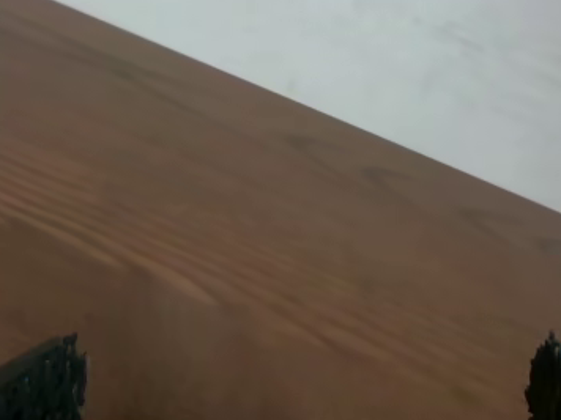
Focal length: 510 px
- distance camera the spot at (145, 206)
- 37.1 centimetres
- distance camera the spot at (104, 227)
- 34.2 centimetres
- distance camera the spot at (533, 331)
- 41.1 centimetres
